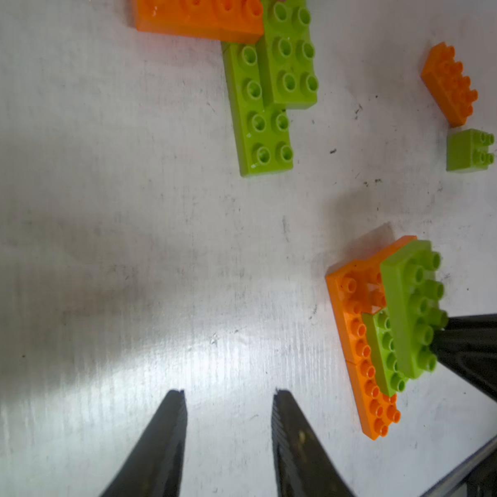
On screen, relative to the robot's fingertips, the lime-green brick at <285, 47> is higher.
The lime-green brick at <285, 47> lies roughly 16.0cm from the fingertips.
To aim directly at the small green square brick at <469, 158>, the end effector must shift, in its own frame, up.
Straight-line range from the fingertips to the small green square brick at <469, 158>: 28.3cm.
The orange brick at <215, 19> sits 15.3cm from the gripper's fingertips.
